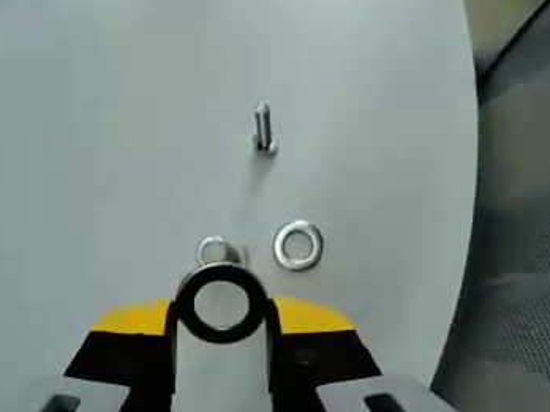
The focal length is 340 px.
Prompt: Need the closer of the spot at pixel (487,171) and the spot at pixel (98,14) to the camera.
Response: Of the spot at pixel (487,171) and the spot at pixel (98,14), nearest the camera position is the spot at pixel (487,171).

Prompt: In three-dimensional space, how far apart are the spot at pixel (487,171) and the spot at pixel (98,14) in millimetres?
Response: The distance separating the spot at pixel (487,171) and the spot at pixel (98,14) is roughly 457 mm.

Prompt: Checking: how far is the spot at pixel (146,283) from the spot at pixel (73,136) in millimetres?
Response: Measured point to point, the spot at pixel (146,283) and the spot at pixel (73,136) are 158 mm apart.

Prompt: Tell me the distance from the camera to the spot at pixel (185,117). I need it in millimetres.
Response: By my estimate, the spot at pixel (185,117) is 272 mm from the camera.

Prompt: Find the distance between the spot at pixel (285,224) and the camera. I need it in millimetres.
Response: The spot at pixel (285,224) appears at a camera distance of 250 mm.

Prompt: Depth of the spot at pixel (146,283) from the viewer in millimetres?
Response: The range from the camera to the spot at pixel (146,283) is 239 mm.

